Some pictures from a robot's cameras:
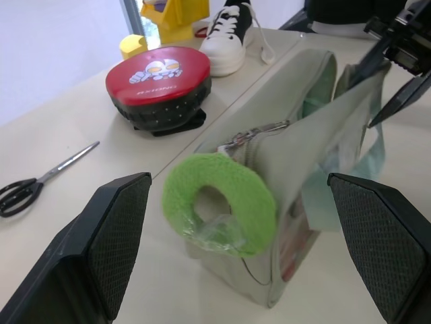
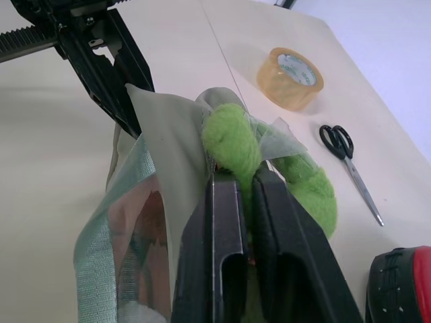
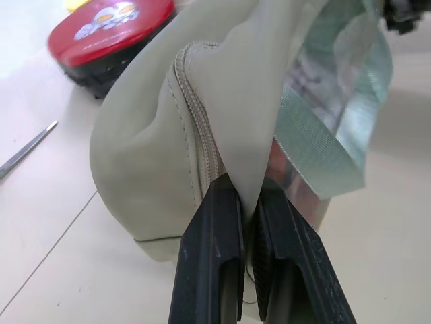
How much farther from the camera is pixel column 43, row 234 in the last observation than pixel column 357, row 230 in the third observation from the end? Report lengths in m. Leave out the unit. 0.173
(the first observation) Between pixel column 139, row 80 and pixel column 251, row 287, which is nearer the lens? pixel column 251, row 287
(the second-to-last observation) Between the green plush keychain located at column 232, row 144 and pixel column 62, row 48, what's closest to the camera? green plush keychain located at column 232, row 144
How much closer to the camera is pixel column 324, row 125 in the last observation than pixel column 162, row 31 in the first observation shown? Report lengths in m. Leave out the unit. 0.589
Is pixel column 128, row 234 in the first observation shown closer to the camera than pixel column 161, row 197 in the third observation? Yes
